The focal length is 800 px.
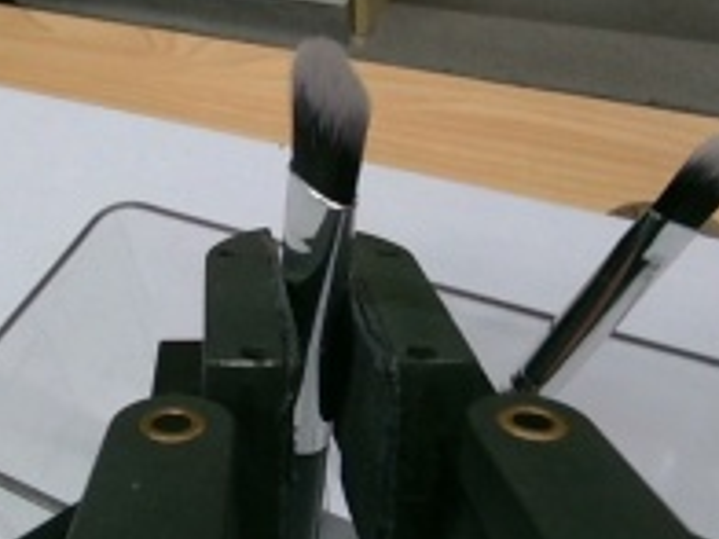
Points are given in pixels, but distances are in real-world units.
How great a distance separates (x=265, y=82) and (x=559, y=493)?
1.138ft

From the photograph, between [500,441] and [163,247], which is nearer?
[500,441]

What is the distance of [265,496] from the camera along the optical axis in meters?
0.081

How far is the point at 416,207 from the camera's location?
298 millimetres

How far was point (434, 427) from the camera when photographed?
81mm

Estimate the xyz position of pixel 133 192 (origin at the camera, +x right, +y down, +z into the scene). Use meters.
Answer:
(-0.090, -0.031, 0.307)

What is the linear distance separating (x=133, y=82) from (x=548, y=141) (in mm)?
201

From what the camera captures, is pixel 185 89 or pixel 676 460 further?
pixel 185 89

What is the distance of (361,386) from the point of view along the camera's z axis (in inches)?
3.44

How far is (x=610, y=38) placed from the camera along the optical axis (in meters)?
1.500

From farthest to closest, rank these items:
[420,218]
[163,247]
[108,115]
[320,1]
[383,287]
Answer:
[320,1] > [108,115] > [420,218] > [163,247] > [383,287]

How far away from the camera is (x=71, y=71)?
40.2cm

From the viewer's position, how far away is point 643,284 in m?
0.125

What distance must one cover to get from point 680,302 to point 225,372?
220mm

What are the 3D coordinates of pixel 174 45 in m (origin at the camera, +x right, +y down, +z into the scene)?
(-0.100, -0.120, 0.416)

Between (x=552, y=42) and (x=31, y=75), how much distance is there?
1252 mm

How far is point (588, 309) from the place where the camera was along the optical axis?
127 millimetres

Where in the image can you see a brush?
(320, 203)
